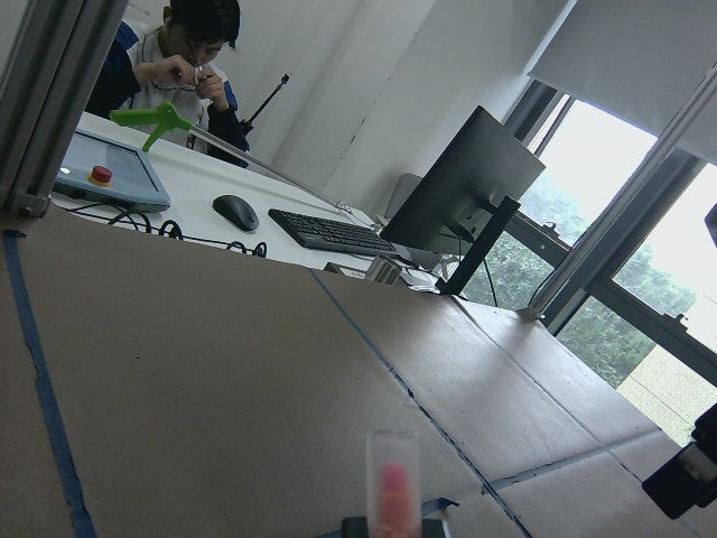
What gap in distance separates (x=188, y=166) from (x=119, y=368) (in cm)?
89.7

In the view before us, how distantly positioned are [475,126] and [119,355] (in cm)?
79.1

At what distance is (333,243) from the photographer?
1.253 meters

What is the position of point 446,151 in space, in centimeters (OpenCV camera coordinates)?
(16.8, -23.1, 100.2)

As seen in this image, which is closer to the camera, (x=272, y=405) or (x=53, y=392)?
(x=53, y=392)

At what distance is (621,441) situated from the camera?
93.0 cm

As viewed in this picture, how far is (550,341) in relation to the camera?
1.281 metres

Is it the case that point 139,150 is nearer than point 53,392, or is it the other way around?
point 53,392

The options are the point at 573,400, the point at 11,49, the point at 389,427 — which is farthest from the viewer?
the point at 573,400

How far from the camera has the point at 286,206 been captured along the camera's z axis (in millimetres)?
1367

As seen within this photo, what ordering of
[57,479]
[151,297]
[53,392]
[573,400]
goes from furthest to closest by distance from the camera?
[573,400], [151,297], [53,392], [57,479]

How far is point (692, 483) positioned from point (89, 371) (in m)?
0.392

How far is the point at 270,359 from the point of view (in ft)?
1.736

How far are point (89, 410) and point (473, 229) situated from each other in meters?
1.079

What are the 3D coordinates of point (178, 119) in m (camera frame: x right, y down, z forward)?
(-0.389, -0.330, 1.125)

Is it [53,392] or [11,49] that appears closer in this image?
[53,392]

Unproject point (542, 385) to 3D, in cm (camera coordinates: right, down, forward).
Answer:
(33.6, 20.7, 95.3)

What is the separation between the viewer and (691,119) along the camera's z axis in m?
1.198

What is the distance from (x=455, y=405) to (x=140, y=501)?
1.457ft

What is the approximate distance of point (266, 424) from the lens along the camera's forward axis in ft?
1.444

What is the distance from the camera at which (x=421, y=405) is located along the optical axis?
625mm

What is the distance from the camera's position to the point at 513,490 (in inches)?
22.58

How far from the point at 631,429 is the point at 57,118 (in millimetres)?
1074
